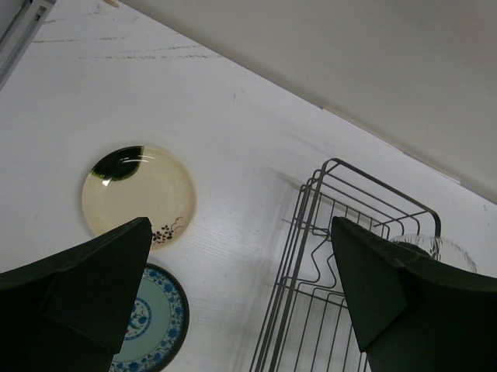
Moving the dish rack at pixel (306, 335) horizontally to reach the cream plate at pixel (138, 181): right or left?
Left.
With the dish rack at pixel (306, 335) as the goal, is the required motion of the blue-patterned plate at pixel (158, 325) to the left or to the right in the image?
Right.
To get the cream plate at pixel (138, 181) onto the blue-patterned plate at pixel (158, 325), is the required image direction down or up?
Down.
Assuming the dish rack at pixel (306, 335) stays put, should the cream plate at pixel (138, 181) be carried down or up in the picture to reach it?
Down.
